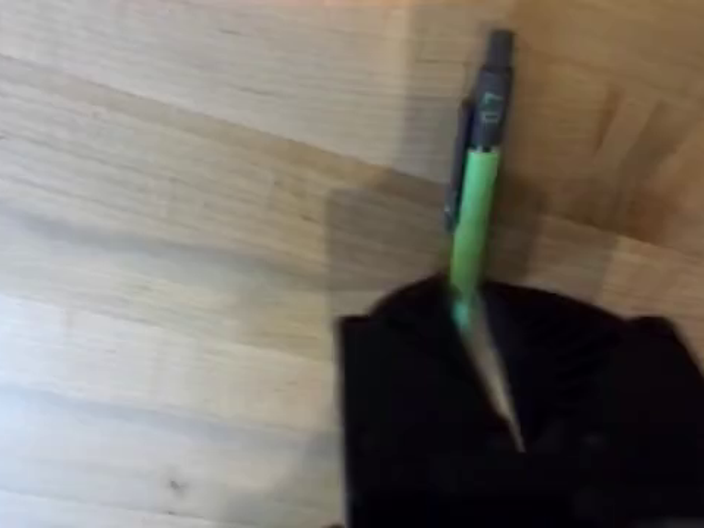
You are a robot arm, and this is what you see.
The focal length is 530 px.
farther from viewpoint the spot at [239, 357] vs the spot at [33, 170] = the spot at [239, 357]
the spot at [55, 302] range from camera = 8.2 inches
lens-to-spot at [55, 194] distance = 7.2 inches
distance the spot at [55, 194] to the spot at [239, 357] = 3.7 inches
